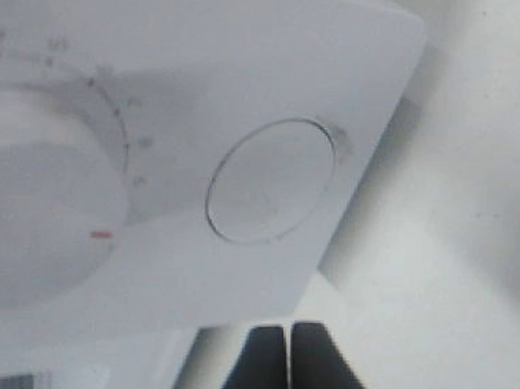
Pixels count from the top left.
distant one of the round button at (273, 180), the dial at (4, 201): round button
